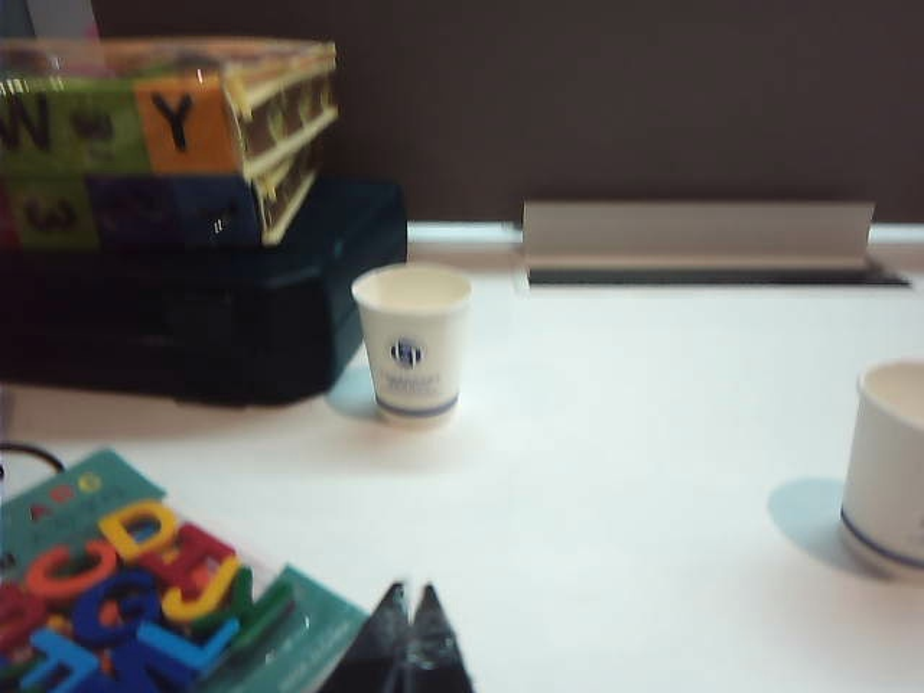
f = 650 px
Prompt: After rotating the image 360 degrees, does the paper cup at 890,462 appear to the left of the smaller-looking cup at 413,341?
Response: No

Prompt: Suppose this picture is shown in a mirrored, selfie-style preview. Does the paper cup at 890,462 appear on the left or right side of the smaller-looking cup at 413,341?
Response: Left

